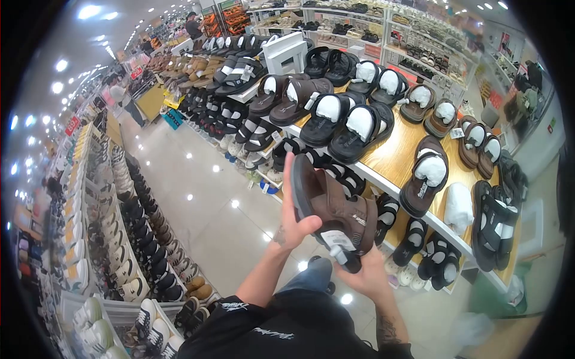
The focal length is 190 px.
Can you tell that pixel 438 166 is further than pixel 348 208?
Yes

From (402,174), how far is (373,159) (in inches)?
3.53

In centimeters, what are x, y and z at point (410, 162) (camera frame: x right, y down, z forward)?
(33.8, -7.8, 42.7)

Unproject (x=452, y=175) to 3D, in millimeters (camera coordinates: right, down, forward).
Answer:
(481, -43, 379)

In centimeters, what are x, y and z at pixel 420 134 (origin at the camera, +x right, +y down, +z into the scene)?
(42.4, -17.9, 46.1)

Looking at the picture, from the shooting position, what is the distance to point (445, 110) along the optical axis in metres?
0.395

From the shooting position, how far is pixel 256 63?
574mm

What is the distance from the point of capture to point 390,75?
0.459 metres

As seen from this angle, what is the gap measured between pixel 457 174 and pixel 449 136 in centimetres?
15.6

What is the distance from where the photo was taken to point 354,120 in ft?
1.376

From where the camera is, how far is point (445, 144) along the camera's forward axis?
42.5cm

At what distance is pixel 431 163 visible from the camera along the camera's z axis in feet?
1.043

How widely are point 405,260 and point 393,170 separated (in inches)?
17.63

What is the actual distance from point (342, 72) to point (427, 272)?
873 mm

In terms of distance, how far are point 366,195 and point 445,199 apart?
1.378 ft

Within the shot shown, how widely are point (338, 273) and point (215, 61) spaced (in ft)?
3.094

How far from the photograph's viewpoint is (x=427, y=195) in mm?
350

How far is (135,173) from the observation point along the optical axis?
1.893m

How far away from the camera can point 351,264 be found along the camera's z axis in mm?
308
